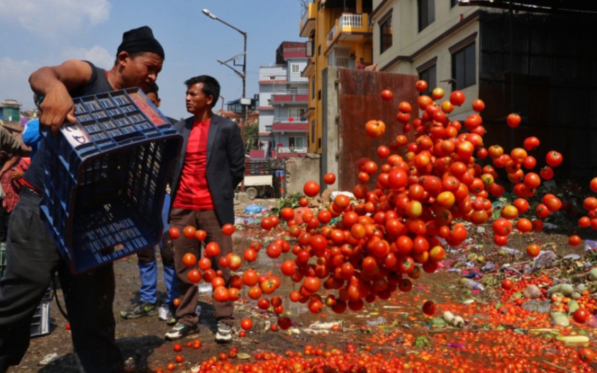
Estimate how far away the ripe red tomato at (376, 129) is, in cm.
266.8
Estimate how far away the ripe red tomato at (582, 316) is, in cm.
382.6
